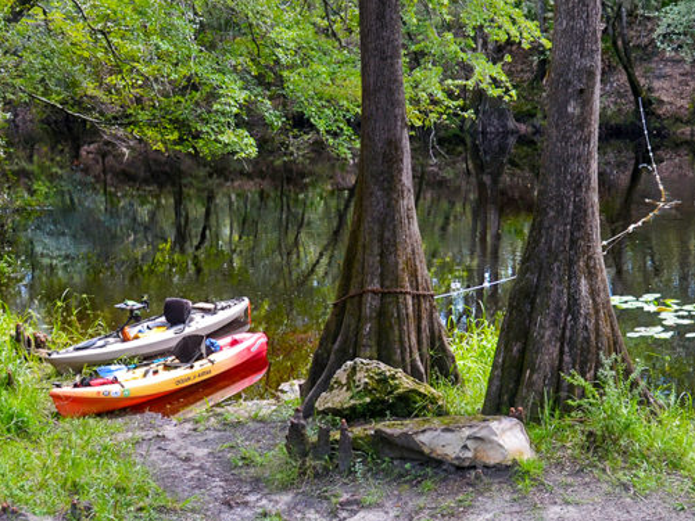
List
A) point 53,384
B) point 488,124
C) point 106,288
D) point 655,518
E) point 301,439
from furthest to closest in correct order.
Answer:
1. point 488,124
2. point 106,288
3. point 53,384
4. point 301,439
5. point 655,518

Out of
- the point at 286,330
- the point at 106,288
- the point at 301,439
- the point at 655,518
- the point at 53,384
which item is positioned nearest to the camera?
the point at 655,518

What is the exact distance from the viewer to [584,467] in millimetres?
5762

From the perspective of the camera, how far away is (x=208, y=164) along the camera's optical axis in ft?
116

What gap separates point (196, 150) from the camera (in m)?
16.3

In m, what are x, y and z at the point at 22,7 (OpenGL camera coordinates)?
(-5.00, 3.92, -13.59)

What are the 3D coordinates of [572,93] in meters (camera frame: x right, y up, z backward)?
(1.63, 1.21, -6.16)

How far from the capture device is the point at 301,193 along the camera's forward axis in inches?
1090

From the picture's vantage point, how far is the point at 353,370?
6408 mm

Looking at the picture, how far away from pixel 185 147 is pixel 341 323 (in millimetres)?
8140

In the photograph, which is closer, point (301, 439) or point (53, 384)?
point (301, 439)

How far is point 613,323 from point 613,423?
0.78 metres

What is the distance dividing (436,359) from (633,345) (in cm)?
385

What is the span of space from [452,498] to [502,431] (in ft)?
1.94

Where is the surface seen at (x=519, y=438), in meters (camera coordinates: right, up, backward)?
(1.16, -1.20, -5.76)

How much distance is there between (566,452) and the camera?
5.91 metres

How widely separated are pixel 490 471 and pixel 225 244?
14.7 meters

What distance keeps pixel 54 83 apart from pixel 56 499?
10597 millimetres

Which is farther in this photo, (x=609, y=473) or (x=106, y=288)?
(x=106, y=288)

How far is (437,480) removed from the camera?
18.6ft

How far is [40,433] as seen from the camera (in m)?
7.05

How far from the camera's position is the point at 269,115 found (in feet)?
45.1

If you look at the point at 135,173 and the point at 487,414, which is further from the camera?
the point at 135,173
